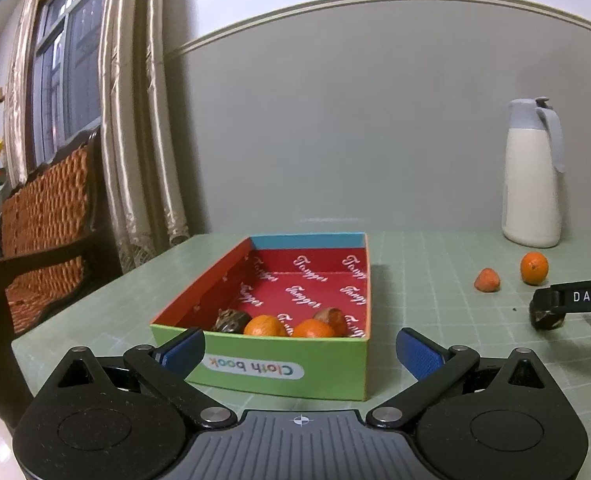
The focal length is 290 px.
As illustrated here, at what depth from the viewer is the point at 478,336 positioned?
0.747ft

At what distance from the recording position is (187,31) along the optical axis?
0.666 metres

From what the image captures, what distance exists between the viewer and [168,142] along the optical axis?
690 millimetres

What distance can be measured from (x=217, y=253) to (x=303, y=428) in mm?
540

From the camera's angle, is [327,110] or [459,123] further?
[327,110]

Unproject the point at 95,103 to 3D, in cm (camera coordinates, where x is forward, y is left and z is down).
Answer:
(109.8, 99.5, -70.1)

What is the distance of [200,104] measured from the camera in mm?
700

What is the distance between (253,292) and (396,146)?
422mm

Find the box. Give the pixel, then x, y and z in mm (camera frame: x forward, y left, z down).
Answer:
(341, 365), at (178, -30, 82)

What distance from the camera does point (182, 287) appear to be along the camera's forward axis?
417 millimetres

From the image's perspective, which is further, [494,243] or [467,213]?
[467,213]

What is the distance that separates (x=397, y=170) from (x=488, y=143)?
0.698ft

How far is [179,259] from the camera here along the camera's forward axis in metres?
0.556

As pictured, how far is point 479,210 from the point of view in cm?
53.4

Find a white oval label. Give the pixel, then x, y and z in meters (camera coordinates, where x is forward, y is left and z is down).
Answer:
(254, 368), at (0.191, 0.030, 0.090)

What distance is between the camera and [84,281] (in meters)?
0.698

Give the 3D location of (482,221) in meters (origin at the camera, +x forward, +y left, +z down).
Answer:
(0.538, -0.400, -0.045)

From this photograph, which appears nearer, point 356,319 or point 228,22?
point 356,319

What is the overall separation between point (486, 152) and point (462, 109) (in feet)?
0.335
